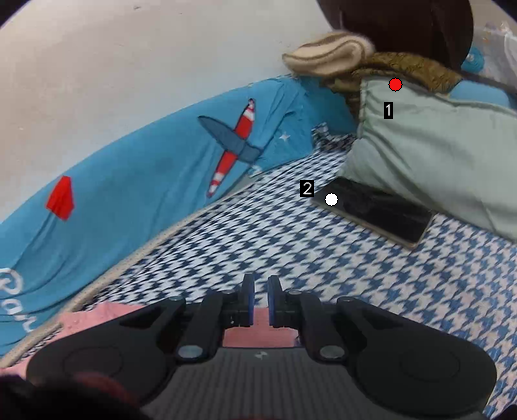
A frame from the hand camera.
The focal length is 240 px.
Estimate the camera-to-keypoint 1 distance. Around 28.9cm.
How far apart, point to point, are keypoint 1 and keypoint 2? Around 22.3cm.
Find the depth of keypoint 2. Around 31.1cm.
